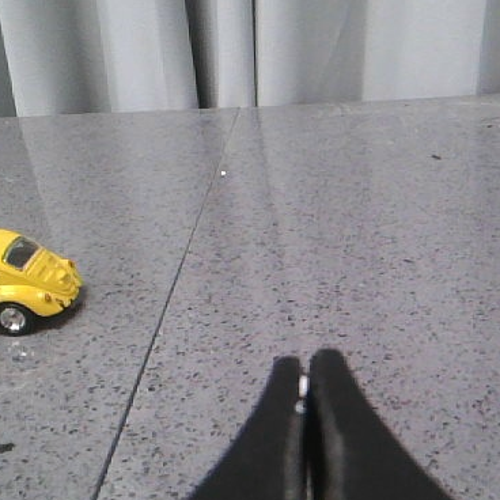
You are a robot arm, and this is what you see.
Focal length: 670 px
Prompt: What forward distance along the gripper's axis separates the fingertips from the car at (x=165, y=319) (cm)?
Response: 18.1 cm

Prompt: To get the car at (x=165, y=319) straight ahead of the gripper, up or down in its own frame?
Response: down

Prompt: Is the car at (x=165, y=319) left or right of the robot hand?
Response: left

